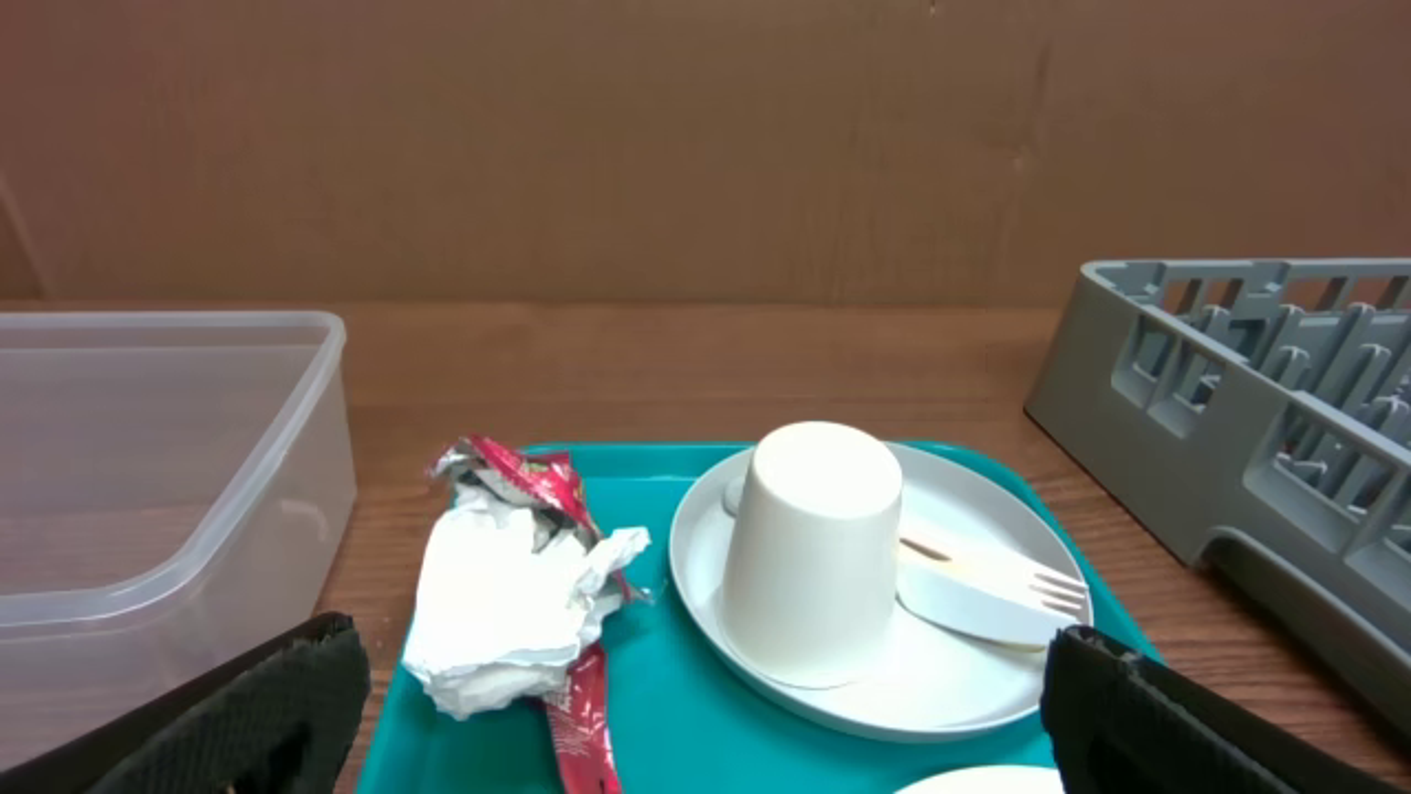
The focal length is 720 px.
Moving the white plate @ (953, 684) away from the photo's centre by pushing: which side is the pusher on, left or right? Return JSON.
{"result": "left"}
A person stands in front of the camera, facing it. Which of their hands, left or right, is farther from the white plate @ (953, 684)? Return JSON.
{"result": "right"}
